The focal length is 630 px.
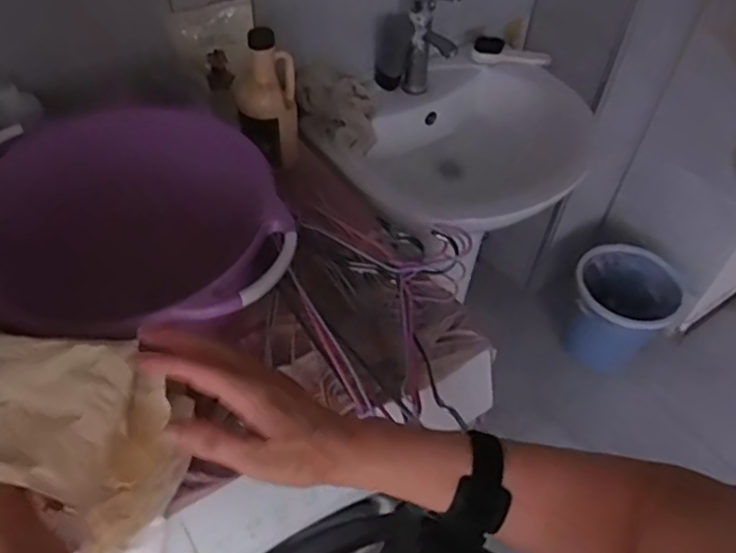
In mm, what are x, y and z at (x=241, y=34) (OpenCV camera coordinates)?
(-200, -382, 976)

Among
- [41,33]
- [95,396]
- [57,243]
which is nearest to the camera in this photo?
[95,396]

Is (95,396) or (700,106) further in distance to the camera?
(700,106)

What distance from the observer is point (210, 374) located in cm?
41.2

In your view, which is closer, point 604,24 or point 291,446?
point 291,446

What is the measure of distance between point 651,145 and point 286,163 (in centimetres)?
111.7

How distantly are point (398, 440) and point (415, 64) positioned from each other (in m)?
0.934

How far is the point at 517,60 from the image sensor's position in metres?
1.325

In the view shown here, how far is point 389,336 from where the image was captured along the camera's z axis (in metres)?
0.760

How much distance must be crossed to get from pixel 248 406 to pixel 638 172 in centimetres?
154.8

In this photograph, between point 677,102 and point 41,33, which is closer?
point 41,33

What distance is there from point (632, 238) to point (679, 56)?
1.894 ft

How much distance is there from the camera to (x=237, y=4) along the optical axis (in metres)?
0.945

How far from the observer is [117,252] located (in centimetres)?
78.2

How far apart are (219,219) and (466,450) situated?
47.1 centimetres

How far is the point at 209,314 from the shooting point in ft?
1.947

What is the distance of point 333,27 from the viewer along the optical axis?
116.6 cm

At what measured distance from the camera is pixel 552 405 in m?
1.692

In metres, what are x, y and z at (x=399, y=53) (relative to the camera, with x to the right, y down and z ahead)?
(0.057, -0.422, 1.201)

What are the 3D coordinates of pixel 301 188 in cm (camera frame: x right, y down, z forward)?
(-9.8, -12.7, 90.9)

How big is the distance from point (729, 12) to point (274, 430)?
4.109 feet

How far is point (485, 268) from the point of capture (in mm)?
1885

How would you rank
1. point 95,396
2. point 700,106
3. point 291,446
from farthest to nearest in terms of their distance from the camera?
point 700,106 → point 95,396 → point 291,446
